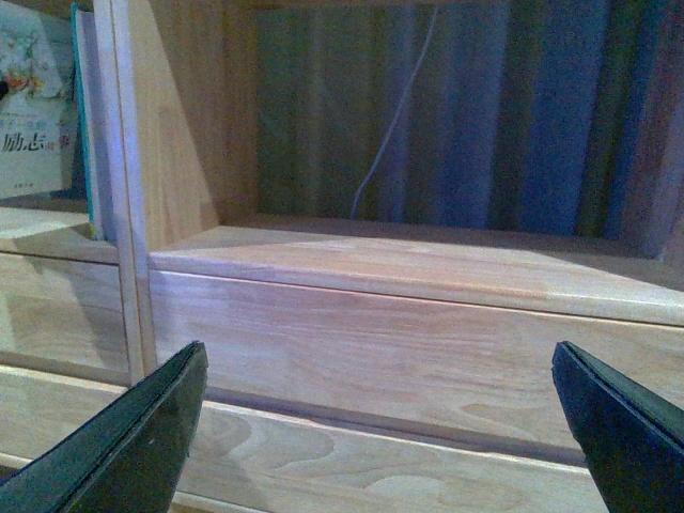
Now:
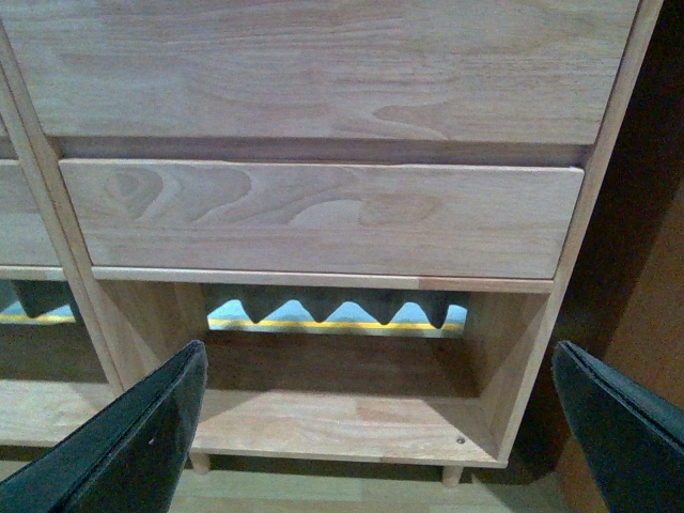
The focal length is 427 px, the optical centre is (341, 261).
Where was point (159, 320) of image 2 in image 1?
out of view
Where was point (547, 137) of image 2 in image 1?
hidden
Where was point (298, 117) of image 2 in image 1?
[387, 399]
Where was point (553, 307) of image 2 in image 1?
out of view
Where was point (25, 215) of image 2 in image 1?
hidden
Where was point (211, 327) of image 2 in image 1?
out of view
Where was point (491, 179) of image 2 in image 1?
[584, 483]
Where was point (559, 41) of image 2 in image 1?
[658, 372]
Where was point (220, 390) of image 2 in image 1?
out of view
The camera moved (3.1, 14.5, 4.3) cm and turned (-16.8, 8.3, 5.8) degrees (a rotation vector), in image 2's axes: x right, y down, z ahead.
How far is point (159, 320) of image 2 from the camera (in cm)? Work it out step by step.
Same point in image 1: out of view, so can't triangulate
Estimated depth ≈ 70.5 cm
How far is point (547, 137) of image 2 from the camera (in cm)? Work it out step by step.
Same point in image 1: hidden, so can't triangulate
Estimated depth ≈ 40.1 cm
